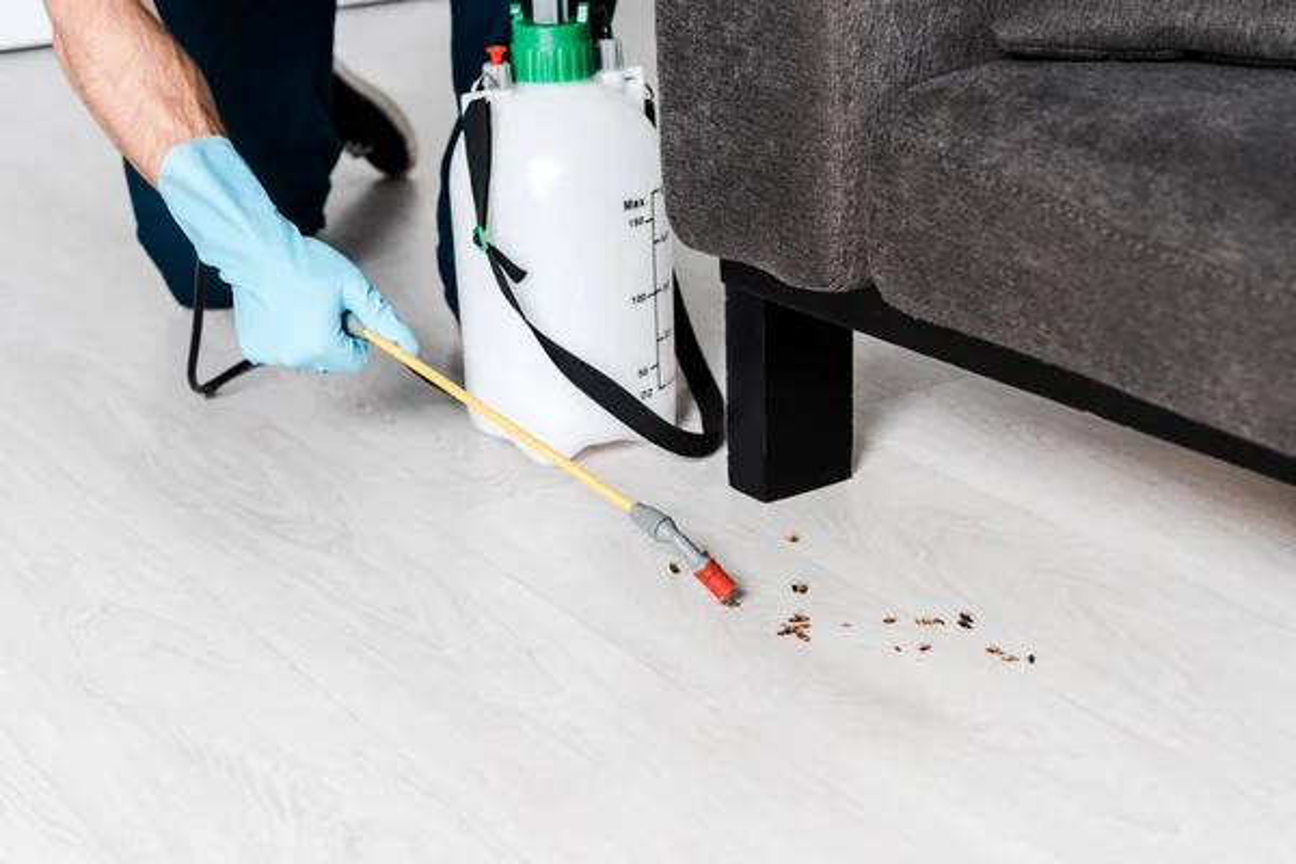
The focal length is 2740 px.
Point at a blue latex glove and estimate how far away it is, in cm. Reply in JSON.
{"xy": [273, 266], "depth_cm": 216.8}
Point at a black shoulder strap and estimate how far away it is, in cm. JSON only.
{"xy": [569, 359], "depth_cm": 219.7}
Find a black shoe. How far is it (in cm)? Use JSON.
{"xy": [372, 124], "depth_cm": 308.7}
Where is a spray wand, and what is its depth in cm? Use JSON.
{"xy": [564, 463], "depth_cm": 214.1}
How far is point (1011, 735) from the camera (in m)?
1.870
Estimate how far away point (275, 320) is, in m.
2.186
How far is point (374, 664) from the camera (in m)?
1.982
